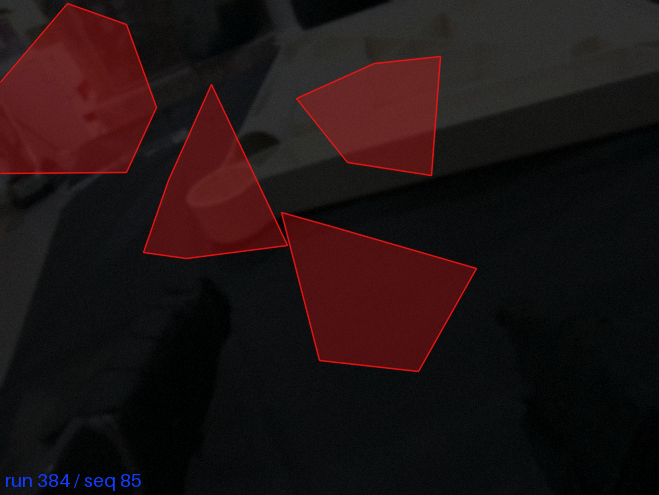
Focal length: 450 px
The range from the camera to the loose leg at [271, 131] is 34.6cm.
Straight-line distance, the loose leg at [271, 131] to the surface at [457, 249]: 18.1cm.
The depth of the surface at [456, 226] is 24.9cm.
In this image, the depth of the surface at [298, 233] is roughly 29.9cm.
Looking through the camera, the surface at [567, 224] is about 22.0cm away.
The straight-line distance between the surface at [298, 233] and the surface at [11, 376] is 19.5cm.
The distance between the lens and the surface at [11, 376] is 27.8cm.
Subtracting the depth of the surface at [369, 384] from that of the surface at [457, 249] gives 4.6cm.
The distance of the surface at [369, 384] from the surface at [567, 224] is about 12.6cm.
